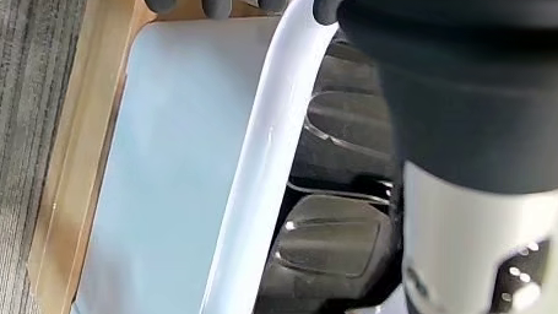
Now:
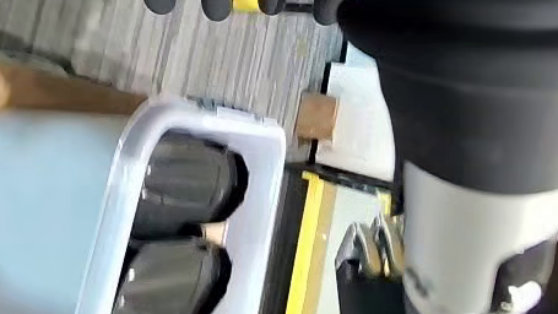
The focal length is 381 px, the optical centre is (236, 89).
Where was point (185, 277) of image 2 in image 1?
[358, 242]
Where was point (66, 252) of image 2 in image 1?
[210, 182]
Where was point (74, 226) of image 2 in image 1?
[219, 151]
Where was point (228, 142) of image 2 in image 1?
hidden
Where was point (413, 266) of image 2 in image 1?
on the gripper
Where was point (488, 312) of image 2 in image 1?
on the gripper
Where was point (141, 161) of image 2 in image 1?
[311, 57]
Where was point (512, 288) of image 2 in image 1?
on the gripper
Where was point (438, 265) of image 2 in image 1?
on the gripper
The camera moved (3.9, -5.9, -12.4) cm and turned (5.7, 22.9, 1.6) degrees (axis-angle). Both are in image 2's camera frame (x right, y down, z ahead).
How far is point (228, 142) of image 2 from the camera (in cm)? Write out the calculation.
Same point in image 1: hidden, so can't triangulate
Estimated depth ≈ 54.9 cm
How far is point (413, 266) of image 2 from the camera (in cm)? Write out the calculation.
Same point in image 1: it moves with the camera, so can't triangulate
Estimated depth ≈ 7.8 cm
